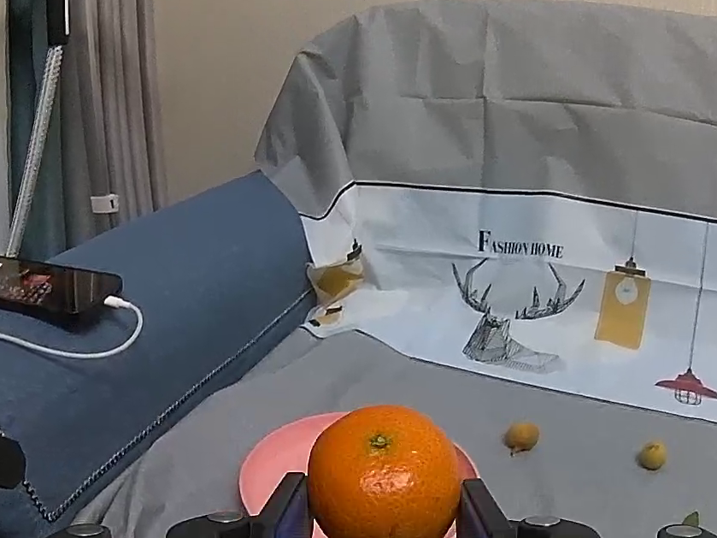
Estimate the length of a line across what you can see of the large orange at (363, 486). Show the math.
Real size ≈ 3.2 cm
Opposite edges: (309, 495), (462, 470)
Size in pixels = √((462 - 309)² + (495 - 470)²) = 155 px
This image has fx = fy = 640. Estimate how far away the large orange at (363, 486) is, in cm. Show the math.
Distance from the camera = focal length · real size / size in pixels = 640 · 3.2 / 155 = 13.2 cm
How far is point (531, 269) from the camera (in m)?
0.830
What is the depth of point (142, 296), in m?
0.562
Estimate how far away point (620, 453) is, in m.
0.595
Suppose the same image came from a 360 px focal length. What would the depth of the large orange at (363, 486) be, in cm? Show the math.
Distance from the camera = focal length · real size / size in pixels = 360 · 3.2 / 155 = 7.4 cm
